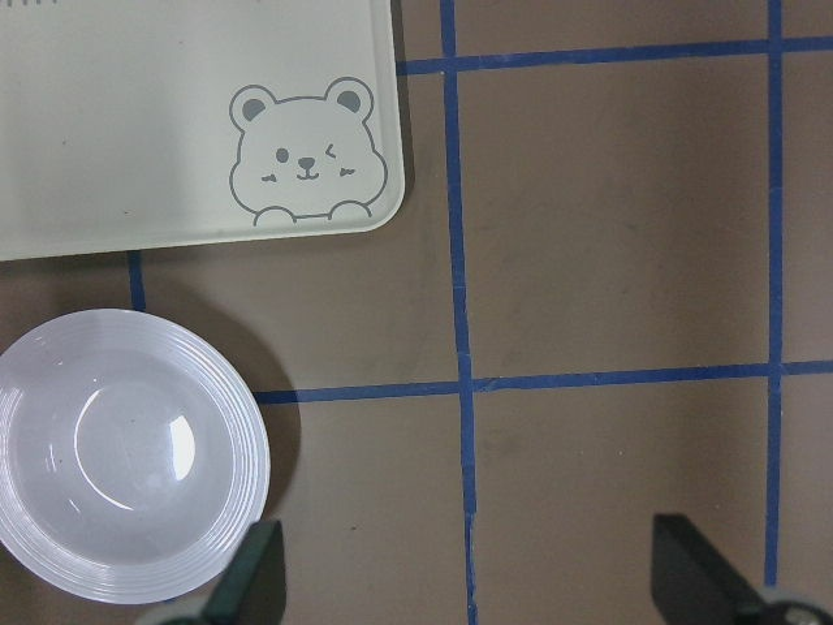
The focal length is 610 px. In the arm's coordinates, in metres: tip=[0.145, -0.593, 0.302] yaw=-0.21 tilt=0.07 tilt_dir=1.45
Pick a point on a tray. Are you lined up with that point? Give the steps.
Tray: pixel (165, 123)
Going straight down, the gripper lands at: (438, 369)
Gap right in the image ≈ -0.196 m
Gap up in the image ≈ 0.188 m
Image right, in the arm's axes = (cos(yaw), sin(yaw)) = (cos(-0.21), sin(-0.21)) = (0.978, -0.208)
Image up, in the arm's axes = (-sin(yaw), cos(yaw)) = (0.208, 0.978)
Move = gap right × image right + gap up × image up = -0.196 × (0.978, -0.208) + 0.188 × (0.208, 0.978) = (-0.153, 0.225) m
New position = tip + move = (0.145, -0.593) + (-0.153, 0.225) = (-0.008, -0.368) m
Distance to move = √((-0.153)² + 0.225²) = 0.272 m
Lined up (within 0.02 m)? 0.272 ≥ 0.02, so no
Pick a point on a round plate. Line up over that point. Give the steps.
Round plate: pixel (134, 448)
Going straight down, the gripper lands at: (438, 369)
Gap right in the image ≈ -0.237 m
Gap up in the image ≈ -0.057 m
Image right, in the arm's axes = (cos(yaw), sin(yaw)) = (cos(-0.21), sin(-0.21)) = (0.978, -0.208)
Image up, in the arm's axes = (-sin(yaw), cos(yaw)) = (0.208, 0.978)
Move = gap right × image right + gap up × image up = -0.237 × (0.978, -0.208) + (-0.057) × (0.208, 0.978) = (-0.244, -0.006) m
New position = tip + move = (0.145, -0.593) + (-0.244, -0.006) = (-0.099, -0.599) m
Distance to move = √((-0.244)² + (-0.006)²) = 0.244 m
Lined up before moving (within 0.02 m)? 0.244 ≥ 0.02, so no
